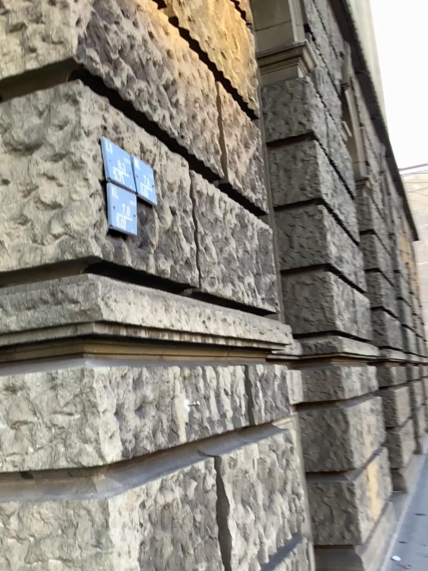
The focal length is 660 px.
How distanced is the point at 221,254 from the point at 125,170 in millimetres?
805

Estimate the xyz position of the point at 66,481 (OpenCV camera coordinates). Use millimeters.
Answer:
(-378, 502, 1657)

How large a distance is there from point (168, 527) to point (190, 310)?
68 cm

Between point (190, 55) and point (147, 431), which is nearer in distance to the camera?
point (147, 431)

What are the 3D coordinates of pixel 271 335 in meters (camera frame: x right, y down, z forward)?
(0.26, 0.23, 3.03)

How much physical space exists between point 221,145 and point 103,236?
4.29 ft

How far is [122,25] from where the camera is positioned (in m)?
2.01

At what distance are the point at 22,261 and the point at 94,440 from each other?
0.49 m

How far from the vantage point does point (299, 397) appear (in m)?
4.70

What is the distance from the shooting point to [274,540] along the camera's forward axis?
2673mm

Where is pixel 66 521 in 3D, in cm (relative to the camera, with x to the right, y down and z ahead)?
(-35, 56, 152)

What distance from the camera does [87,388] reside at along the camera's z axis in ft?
5.13

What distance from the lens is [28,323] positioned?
5.26 ft

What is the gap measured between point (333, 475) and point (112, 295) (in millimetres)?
3476

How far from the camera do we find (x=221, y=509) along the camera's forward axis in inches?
85.6

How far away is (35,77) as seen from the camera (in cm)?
175

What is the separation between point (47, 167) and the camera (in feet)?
5.47

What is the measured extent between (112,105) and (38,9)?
0.31 meters

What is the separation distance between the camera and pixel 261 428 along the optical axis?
2821 mm
